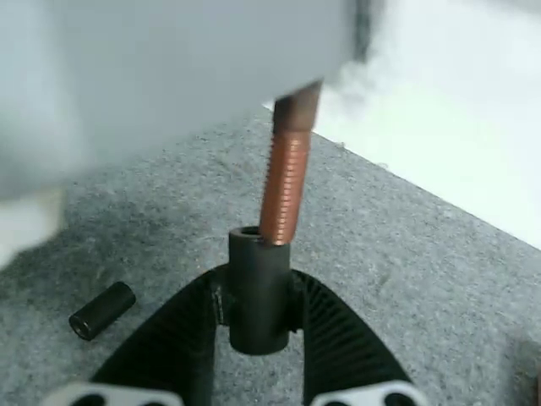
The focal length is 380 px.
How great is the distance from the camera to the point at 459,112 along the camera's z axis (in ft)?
1.367

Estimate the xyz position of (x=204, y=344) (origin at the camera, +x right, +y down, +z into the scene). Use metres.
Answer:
(-0.018, 0.033, 0.089)

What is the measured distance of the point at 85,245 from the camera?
270 millimetres

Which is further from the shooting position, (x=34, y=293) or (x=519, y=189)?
(x=519, y=189)

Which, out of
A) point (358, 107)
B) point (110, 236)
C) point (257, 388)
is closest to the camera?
point (257, 388)

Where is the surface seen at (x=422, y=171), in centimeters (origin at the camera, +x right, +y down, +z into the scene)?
(17.2, -3.9, 46.1)

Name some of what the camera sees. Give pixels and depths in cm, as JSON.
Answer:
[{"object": "black sleeve", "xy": [256, 262], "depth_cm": 11.0}]

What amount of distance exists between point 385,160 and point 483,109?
121 mm

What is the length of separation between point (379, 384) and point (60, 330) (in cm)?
20.4

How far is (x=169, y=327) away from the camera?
0.306 feet

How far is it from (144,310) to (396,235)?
0.240 metres

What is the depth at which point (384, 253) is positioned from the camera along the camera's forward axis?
0.341 meters

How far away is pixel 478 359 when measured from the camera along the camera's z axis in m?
0.267

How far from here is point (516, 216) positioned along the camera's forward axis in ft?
1.372

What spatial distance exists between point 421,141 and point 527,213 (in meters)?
0.136

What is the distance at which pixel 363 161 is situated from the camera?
49.2 cm

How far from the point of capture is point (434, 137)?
44.1cm

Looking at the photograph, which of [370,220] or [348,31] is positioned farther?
[370,220]
